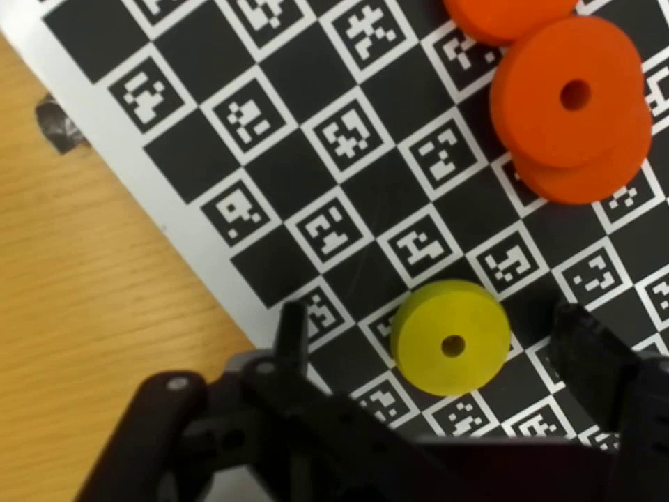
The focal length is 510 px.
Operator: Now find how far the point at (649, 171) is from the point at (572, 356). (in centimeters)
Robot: Best guess: 6.0cm.
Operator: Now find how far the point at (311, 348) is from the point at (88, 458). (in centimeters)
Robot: Best guess: 11.2cm.
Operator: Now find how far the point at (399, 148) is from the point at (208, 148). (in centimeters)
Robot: Best guess: 5.5cm.
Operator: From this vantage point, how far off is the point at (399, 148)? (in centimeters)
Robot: 14.8cm.
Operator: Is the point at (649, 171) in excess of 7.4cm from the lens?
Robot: yes
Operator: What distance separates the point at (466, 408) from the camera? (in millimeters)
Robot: The depth is 173mm.
